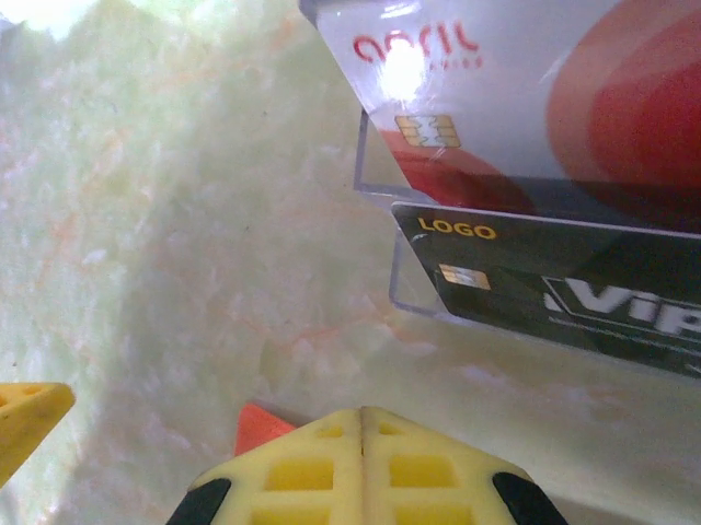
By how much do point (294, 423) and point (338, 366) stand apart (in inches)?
1.26

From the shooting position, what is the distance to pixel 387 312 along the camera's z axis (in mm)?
140

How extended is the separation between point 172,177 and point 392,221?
0.127 metres

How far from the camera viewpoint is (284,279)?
16.6 centimetres

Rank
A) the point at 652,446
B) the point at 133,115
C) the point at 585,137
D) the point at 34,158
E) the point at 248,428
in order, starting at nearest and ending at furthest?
1. the point at 585,137
2. the point at 652,446
3. the point at 248,428
4. the point at 133,115
5. the point at 34,158

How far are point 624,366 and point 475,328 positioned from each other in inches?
1.48

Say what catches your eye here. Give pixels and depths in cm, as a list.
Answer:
- white-and-red card (526, 98): 6.3 cm
- black card (548, 290): 8.6 cm

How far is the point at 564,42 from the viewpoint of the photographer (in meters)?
0.052

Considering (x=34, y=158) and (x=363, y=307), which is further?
(x=34, y=158)

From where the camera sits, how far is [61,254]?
0.279 m

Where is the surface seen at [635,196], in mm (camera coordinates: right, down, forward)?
(47, -11, 71)

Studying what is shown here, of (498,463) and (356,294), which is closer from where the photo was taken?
(498,463)

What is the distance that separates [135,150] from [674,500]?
0.261 metres

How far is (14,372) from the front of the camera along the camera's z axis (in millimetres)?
319

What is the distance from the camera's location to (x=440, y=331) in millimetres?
130

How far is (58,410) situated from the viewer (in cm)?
18.6

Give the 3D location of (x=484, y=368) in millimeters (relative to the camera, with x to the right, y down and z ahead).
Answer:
(38, 30, 122)

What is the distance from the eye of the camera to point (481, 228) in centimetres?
7.7
